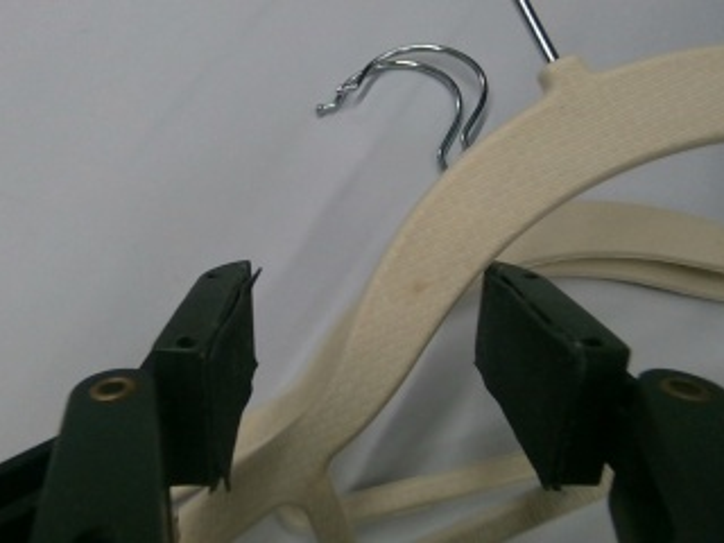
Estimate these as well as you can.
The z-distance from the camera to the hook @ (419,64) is 7.5 in.
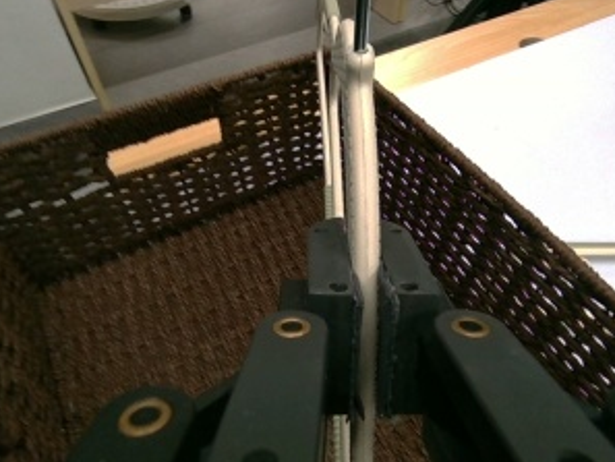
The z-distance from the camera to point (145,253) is 13.6 in.
